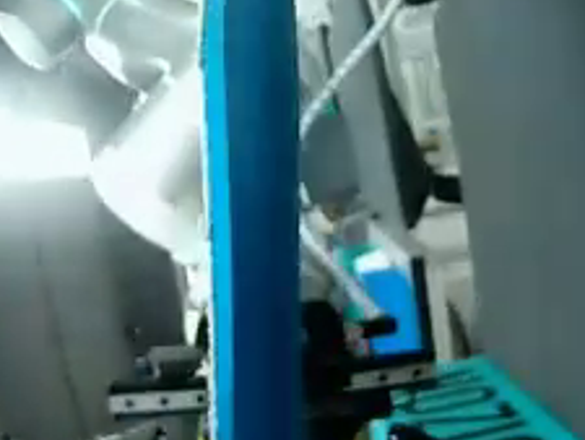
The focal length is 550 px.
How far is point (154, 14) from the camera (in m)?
0.452
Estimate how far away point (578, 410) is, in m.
0.377
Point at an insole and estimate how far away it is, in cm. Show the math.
Pixel: (256, 331)
Endpoints: (212, 352), (300, 350)
Size in pixels = √((300 - 212)² + (352 - 350)²) = 88 px
Real size ≈ 1.3 cm
Distance = focal length · real size / size in pixels = 550 · 1.3 / 88 = 8.1 cm
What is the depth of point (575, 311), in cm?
37.3
